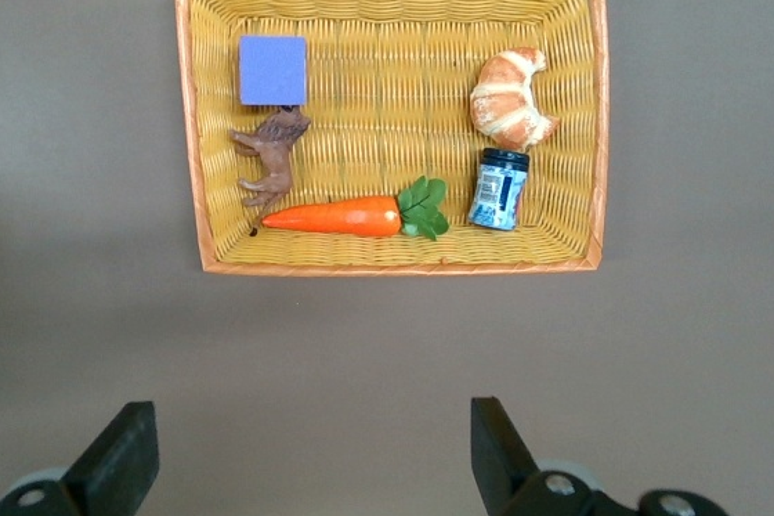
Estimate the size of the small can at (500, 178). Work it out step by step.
Physical size ≈ 7.8 cm
Edges: (490, 228), (507, 151)
Size in pixels = √((507 − 490)² + (228 − 151)²) = 79 px
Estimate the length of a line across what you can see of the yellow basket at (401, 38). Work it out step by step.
Physical size ≈ 39.3 cm
Edges: (185, 122), (607, 118)
Size in pixels = √((607 − 185)² + (122 − 118)²) = 422 px
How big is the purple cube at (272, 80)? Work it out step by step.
Physical size ≈ 6.0 cm
Edges: (272, 36), (272, 104)
Size in pixels = 104 − 36 = 68 px
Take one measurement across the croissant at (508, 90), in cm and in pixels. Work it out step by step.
Physical size ≈ 9.5 cm
Edges: (500, 53), (522, 148)
Size in pixels = √((522 − 500)² + (148 − 53)²) = 98 px
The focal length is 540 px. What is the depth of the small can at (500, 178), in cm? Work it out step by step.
Depth = focal length × physical size ÷ size in pixels = 540 × 7.8 ÷ 79 = 53.3 cm
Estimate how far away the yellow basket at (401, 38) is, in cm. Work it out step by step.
Depth = focal length × physical size ÷ size in pixels = 540 × 39.3 ÷ 422 = 50.3 cm
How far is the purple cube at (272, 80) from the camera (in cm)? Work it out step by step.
Depth = focal length × physical size ÷ size in pixels = 540 × 6.0 ÷ 68 = 47.6 cm
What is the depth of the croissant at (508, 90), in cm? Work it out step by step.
Depth = focal length × physical size ÷ size in pixels = 540 × 9.5 ÷ 98 = 52.3 cm
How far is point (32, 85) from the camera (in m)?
0.549
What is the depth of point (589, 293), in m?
0.586
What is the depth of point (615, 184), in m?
0.571
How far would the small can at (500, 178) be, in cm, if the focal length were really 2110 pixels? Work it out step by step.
Depth = focal length × physical size ÷ size in pixels = 2110 × 7.8 ÷ 79 = 208.3 cm
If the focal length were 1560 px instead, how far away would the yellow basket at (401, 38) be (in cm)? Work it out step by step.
Depth = focal length × physical size ÷ size in pixels = 1560 × 39.3 ÷ 422 = 145.3 cm
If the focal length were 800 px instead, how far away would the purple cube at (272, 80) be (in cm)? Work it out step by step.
Depth = focal length × physical size ÷ size in pixels = 800 × 6.0 ÷ 68 = 70.6 cm
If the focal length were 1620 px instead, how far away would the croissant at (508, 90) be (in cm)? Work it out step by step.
Depth = focal length × physical size ÷ size in pixels = 1620 × 9.5 ÷ 98 = 157.0 cm
